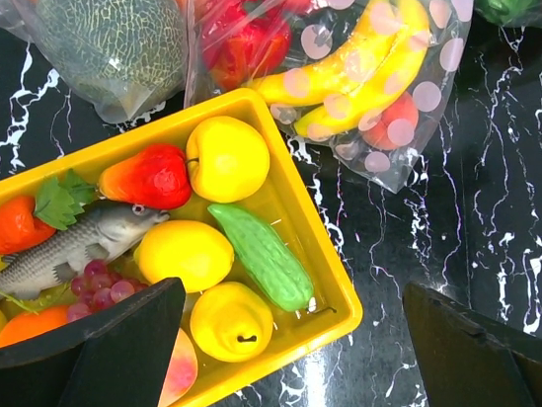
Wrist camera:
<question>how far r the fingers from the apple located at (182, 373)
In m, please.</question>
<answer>0.211 m</answer>
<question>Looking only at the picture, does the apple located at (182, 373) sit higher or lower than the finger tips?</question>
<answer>lower</answer>
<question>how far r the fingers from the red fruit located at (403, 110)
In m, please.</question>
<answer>0.276 m</answer>
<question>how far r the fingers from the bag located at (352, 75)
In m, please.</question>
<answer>0.239 m</answer>
